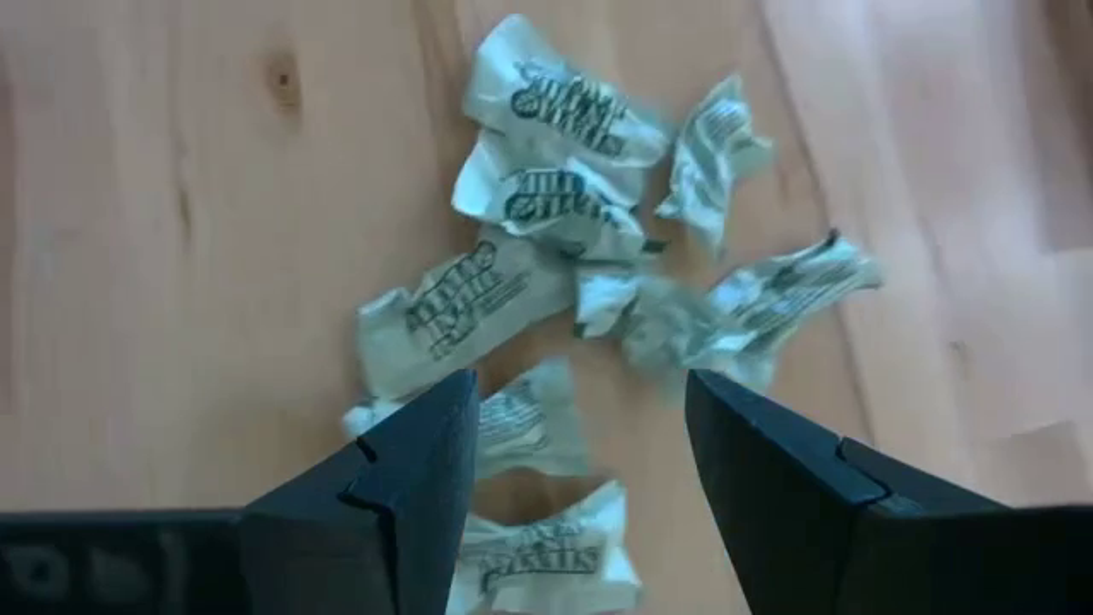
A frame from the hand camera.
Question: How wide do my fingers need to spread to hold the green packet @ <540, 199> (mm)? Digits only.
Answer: 23

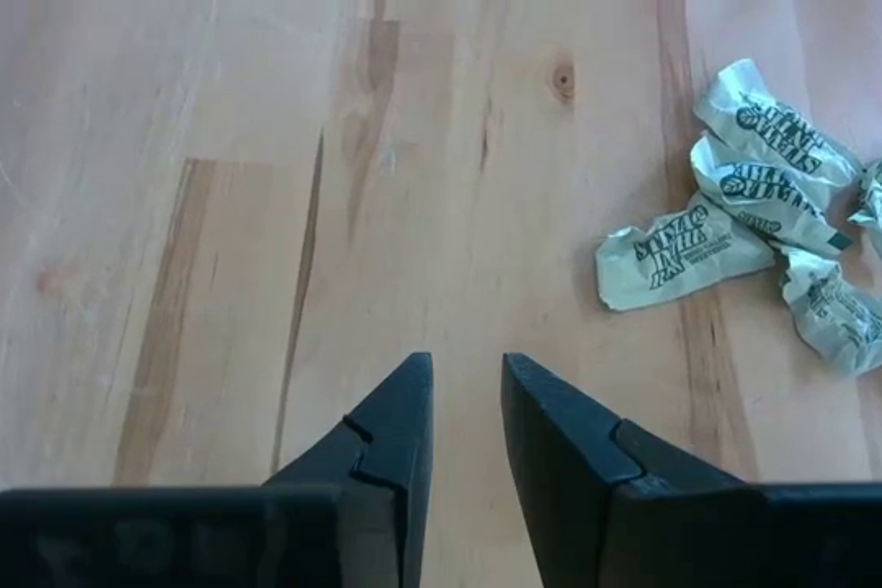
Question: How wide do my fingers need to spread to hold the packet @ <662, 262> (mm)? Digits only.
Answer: 25

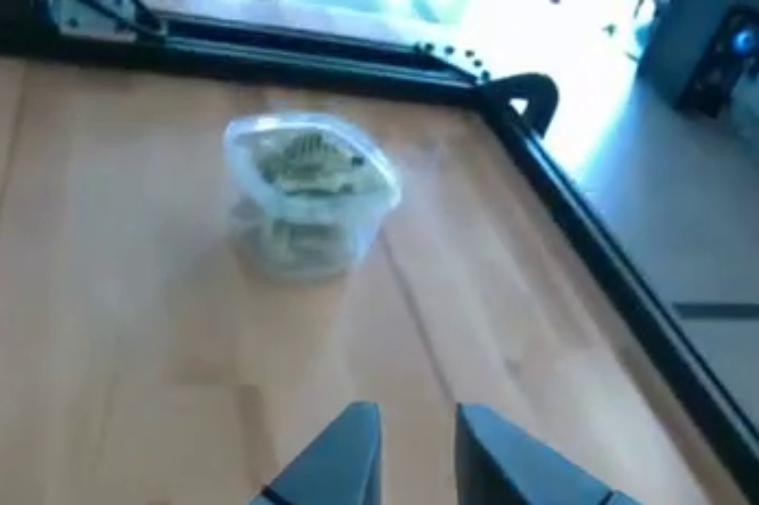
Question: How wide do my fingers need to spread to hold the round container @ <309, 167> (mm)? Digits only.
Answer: 88

